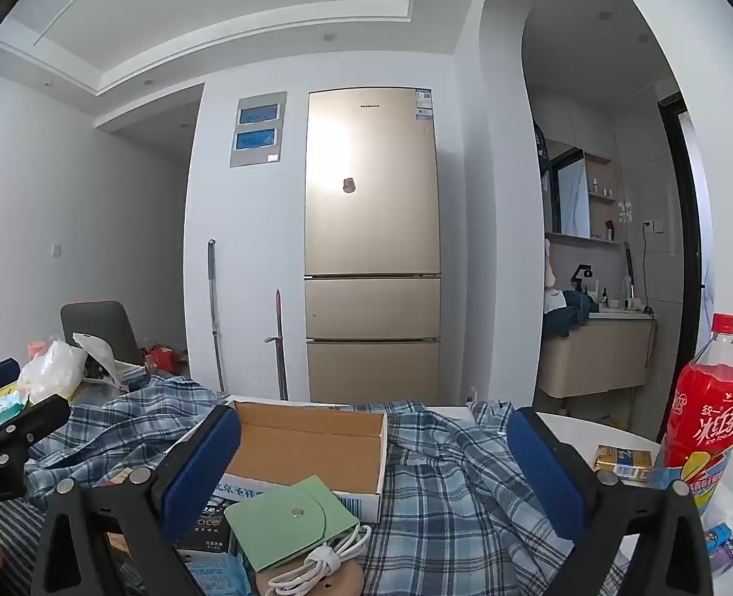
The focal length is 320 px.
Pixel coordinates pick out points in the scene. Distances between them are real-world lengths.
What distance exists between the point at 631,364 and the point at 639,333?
0.167 metres

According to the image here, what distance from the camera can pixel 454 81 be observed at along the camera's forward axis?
161.1 centimetres

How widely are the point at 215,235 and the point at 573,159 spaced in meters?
2.296

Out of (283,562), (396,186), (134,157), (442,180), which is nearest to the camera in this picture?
(283,562)

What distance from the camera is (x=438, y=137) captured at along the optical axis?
1645mm

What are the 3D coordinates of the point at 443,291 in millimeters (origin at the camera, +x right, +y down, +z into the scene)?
(426, -39, 1704)

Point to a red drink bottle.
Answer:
(706, 426)

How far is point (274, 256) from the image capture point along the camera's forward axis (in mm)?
1716

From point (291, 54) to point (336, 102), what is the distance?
3.307ft

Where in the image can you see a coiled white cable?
[316,564]

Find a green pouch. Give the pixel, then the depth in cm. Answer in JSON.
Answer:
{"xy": [291, 523], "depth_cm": 20.1}

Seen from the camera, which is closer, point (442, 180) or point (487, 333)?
point (487, 333)

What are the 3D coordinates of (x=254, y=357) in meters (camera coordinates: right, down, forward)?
(-0.661, 0.341, 1.757)

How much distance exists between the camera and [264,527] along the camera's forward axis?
0.194 meters

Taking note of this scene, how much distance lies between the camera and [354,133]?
1153mm

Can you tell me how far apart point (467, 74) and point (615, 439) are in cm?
182.8

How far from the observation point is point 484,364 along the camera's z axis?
1366 mm

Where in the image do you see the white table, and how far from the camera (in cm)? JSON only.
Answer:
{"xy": [614, 431], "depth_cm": 36.1}

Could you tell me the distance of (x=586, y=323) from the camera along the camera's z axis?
47.09 inches

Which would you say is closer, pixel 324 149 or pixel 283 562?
pixel 283 562

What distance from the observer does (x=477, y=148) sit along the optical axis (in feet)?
4.548
